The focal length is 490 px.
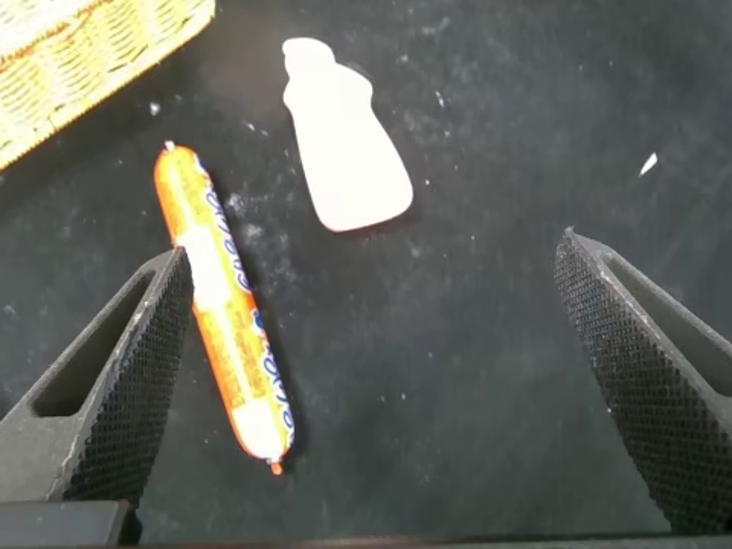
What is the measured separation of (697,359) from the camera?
87 mm

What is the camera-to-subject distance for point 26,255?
24.2 cm

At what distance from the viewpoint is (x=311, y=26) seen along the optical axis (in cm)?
31.7

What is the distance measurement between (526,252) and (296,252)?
13.8 cm

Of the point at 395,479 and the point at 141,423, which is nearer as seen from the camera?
the point at 141,423

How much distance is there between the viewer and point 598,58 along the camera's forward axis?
1.177 feet

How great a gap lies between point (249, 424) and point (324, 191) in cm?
12.4

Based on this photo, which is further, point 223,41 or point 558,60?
point 558,60

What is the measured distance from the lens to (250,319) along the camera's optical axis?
235 mm

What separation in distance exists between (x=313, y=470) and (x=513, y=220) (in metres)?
0.185

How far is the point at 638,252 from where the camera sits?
31.9 centimetres

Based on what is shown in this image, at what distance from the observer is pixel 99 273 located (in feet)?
0.812

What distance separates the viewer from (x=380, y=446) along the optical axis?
253mm

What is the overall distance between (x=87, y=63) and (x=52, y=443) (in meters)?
0.248

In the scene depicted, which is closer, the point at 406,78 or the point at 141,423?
the point at 141,423

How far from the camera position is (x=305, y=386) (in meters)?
0.253

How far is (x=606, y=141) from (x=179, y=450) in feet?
1.063

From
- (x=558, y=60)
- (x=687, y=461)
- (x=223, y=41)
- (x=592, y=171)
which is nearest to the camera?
(x=687, y=461)

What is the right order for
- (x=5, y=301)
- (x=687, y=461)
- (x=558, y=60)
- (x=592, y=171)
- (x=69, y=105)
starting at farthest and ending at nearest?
1. (x=558, y=60)
2. (x=592, y=171)
3. (x=69, y=105)
4. (x=5, y=301)
5. (x=687, y=461)

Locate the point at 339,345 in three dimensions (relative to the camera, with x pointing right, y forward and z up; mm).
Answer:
(-15, 263, -38)

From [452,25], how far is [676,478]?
1.079 feet

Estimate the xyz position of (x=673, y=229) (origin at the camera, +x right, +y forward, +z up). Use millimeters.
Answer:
(198, 330, 29)

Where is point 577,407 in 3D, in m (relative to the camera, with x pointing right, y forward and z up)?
(0.117, 0.281, -0.074)
